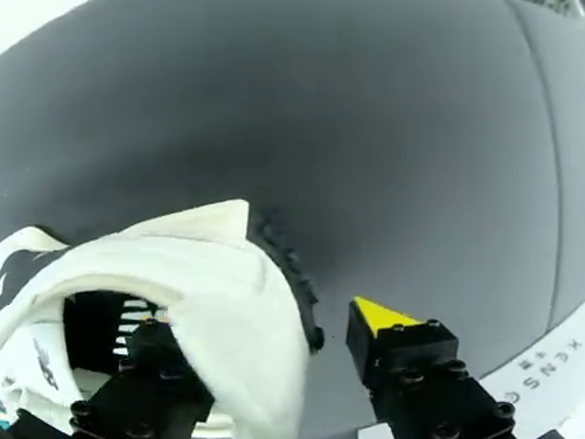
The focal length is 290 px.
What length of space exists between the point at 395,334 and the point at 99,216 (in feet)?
0.551

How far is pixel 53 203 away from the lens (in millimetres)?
143

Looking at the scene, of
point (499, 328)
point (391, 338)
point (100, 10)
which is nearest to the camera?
point (391, 338)

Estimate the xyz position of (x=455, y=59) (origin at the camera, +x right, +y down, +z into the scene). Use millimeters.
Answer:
(117, -111, 158)

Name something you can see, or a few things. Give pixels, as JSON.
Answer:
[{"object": "shoe", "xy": [205, 274]}]

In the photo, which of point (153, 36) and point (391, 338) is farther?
point (153, 36)

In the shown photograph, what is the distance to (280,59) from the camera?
5.78 inches

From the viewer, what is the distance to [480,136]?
167 mm

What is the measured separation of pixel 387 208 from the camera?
16.6cm

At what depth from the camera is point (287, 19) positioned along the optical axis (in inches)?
5.65

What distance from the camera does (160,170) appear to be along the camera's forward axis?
0.149 m

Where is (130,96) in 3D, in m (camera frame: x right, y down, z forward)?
(-0.097, -0.070, 0.140)

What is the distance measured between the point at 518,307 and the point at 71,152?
36.8cm

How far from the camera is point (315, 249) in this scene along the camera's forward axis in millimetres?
164

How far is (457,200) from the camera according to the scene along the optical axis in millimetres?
171

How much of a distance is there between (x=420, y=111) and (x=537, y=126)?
0.134 m

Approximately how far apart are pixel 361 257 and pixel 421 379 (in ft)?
0.327
